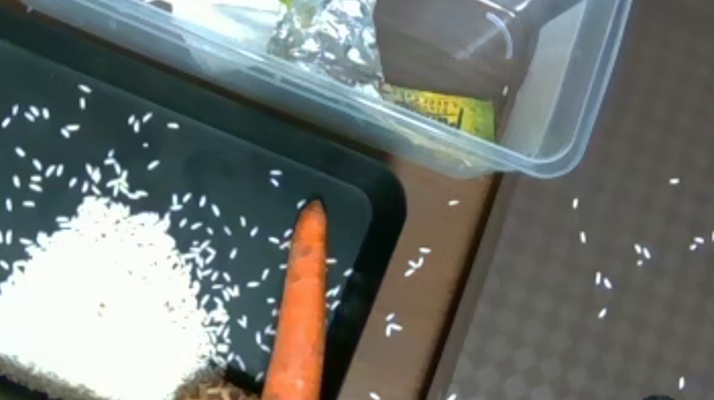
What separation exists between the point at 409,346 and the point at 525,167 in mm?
134

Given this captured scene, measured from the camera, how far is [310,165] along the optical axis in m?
0.379

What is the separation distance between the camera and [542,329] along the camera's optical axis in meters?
0.396

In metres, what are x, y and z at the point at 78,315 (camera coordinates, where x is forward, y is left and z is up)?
(0.346, 0.150, -0.062)

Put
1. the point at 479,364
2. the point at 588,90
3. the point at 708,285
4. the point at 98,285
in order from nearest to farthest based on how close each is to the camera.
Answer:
the point at 588,90
the point at 98,285
the point at 479,364
the point at 708,285

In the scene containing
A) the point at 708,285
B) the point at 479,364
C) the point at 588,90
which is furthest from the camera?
the point at 708,285

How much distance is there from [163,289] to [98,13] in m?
0.148

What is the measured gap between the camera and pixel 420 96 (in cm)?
39.7

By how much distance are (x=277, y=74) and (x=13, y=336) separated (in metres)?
0.200

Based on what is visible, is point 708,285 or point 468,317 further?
point 708,285

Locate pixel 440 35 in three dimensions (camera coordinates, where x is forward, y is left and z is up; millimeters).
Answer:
(406, -50, 100)

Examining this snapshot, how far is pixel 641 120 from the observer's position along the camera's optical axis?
42.3cm

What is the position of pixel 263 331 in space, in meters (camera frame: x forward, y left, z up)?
(0.364, 0.052, -0.073)

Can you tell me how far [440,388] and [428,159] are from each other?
0.431 feet

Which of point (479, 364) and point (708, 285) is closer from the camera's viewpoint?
point (479, 364)

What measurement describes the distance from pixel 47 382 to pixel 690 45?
0.437m

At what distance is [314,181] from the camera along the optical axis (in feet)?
1.243

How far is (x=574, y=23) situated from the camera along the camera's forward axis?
14.00 inches

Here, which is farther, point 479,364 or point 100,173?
point 479,364

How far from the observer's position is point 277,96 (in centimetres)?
35.1

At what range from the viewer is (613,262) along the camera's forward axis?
409 millimetres

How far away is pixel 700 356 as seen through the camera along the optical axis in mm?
413

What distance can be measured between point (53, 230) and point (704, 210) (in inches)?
15.30
